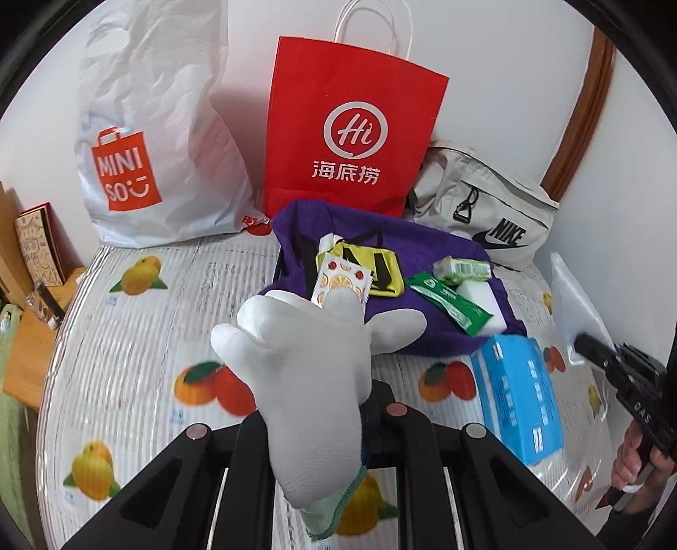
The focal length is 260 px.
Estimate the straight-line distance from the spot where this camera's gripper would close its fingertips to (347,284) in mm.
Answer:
165

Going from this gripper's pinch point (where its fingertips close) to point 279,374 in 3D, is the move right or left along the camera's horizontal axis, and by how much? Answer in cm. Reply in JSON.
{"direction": "left", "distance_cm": 1.8}

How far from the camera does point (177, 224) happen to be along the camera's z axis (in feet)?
0.883

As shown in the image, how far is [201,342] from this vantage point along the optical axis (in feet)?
0.782

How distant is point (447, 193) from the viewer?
1.255 feet

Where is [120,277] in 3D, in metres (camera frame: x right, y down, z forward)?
(-0.279, -0.022, 0.255)

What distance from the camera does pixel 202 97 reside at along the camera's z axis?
0.174 metres

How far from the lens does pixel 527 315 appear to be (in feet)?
1.232

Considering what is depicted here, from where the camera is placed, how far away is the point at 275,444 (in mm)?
66

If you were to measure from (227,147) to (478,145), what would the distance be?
50.0 cm

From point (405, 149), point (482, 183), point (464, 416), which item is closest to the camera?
point (464, 416)

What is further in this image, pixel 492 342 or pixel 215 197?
pixel 215 197

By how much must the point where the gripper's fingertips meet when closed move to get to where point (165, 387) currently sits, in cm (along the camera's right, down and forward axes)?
(-16.0, 5.4, 6.8)

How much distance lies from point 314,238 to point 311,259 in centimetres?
5.5

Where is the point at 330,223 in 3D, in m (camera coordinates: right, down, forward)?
(-0.005, -0.105, 0.375)

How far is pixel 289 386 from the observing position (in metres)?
0.078

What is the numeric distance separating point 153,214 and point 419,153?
1.197ft

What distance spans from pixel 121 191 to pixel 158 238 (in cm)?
9.2

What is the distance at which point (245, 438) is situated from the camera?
0.066 metres

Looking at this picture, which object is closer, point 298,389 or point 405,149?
point 298,389

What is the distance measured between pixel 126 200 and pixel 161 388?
0.210 meters

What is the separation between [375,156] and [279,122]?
139 mm

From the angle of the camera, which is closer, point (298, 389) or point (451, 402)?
point (298, 389)

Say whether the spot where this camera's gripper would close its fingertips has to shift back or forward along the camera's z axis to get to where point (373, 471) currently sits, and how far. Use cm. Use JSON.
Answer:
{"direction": "forward", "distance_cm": 6.3}

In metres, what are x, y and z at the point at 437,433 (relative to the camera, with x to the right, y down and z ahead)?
(0.033, 0.045, 0.071)

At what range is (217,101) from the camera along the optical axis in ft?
0.985

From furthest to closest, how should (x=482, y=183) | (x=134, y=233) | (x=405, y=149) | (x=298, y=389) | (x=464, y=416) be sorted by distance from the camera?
1. (x=482, y=183)
2. (x=405, y=149)
3. (x=134, y=233)
4. (x=464, y=416)
5. (x=298, y=389)
